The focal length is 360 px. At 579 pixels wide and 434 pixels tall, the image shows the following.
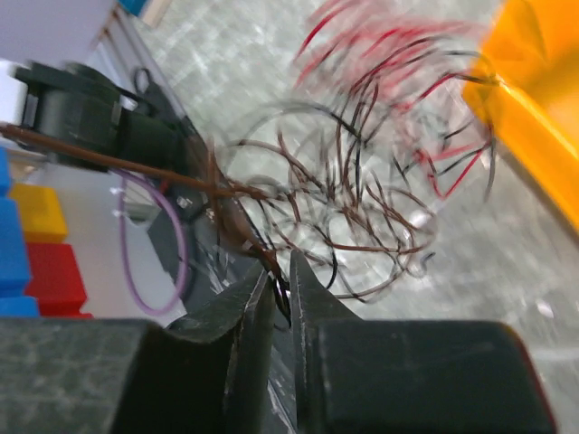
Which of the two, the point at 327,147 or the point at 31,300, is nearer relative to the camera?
the point at 327,147

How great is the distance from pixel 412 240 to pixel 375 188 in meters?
0.048

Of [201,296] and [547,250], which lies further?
[201,296]

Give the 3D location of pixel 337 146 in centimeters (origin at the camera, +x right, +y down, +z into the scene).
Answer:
(3.4, -5.6, 29.0)

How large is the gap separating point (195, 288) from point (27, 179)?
20.54 inches

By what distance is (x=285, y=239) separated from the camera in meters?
0.309

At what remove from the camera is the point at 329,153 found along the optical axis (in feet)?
0.961

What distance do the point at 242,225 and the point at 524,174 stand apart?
230 mm

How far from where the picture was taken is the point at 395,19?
0.895 ft

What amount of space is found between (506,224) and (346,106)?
14.9 cm

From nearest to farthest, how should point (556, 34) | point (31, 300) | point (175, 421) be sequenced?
1. point (175, 421)
2. point (556, 34)
3. point (31, 300)

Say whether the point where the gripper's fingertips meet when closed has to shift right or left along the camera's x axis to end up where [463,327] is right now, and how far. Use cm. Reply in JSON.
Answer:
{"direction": "right", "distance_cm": 2.1}

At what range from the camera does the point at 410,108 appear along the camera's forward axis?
0.258m

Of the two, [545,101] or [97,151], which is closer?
[545,101]

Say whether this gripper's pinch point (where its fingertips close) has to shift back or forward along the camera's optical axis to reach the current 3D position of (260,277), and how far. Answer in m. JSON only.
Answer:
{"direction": "back", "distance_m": 0.030}

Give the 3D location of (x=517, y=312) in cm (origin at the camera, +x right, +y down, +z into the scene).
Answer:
(13.0, 5.7, 20.6)

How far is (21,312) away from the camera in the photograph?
370 millimetres

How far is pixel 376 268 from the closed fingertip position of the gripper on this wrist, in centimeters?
12.8

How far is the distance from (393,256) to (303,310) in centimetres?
18.5

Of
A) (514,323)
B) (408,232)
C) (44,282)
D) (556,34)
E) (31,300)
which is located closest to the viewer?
(556,34)

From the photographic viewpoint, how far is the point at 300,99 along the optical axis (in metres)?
0.317

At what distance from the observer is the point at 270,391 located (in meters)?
0.295

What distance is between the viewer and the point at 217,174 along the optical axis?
0.367 meters

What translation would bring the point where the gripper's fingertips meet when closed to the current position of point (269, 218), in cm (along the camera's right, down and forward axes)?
(-1.9, -1.6, 17.3)

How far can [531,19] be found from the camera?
16.4 centimetres

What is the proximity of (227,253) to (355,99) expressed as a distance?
18.2 centimetres

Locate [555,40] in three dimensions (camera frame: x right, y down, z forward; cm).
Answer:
(13.8, -9.3, 18.7)
